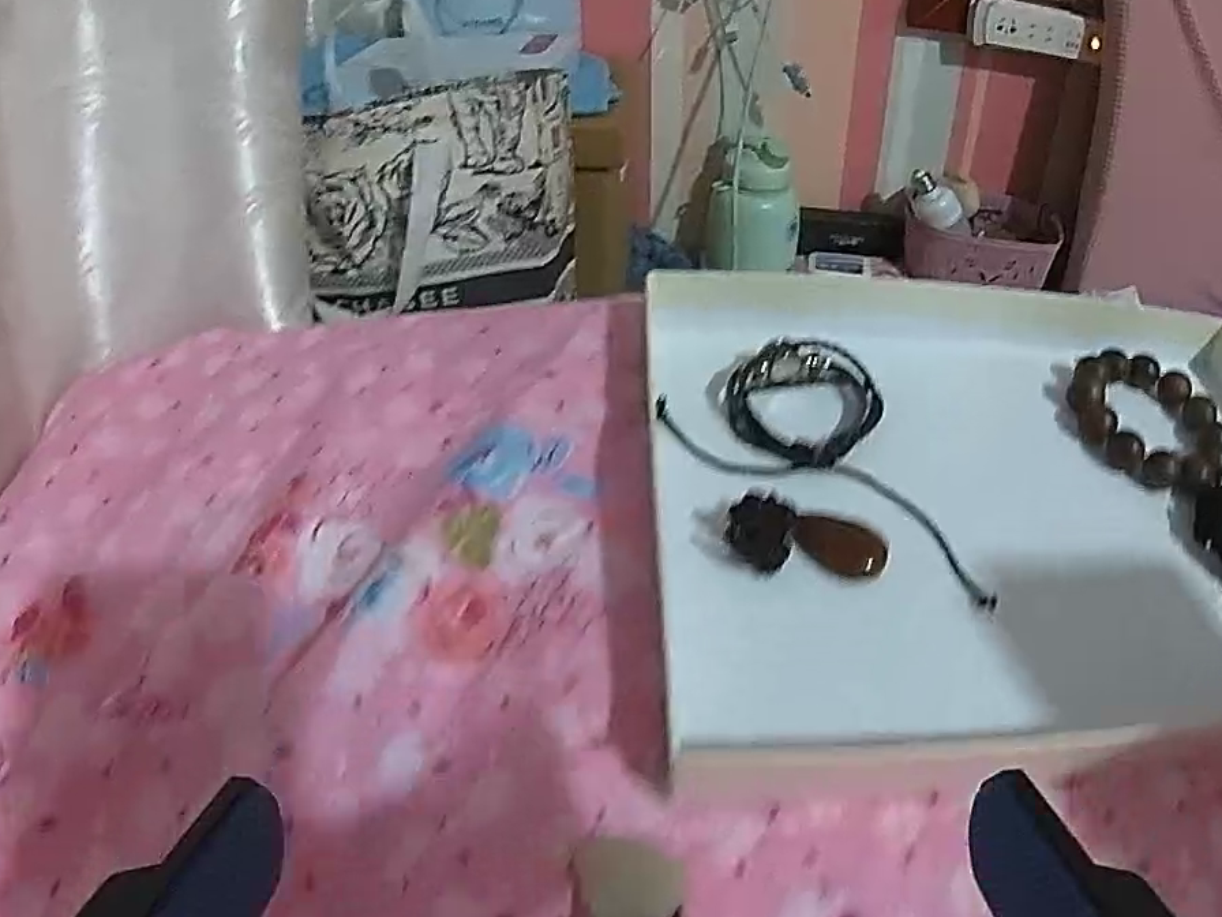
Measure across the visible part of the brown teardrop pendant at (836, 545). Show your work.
True size: about 3.6 cm
Edge pixels: (793, 531), (886, 562)
Size in the image = sqrt((886 - 793)^2 + (562 - 531)^2) = 98 px
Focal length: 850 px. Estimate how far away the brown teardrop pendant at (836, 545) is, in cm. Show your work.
Distance = focal length * true size / size in the image = 850 * 3.6 / 98 = 31.2 cm
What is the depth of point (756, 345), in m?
0.384
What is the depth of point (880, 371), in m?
0.373
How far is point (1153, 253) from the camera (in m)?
0.839
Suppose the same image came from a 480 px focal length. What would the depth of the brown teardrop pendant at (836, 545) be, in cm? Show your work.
Distance = focal length * true size / size in the image = 480 * 3.6 / 98 = 17.6 cm
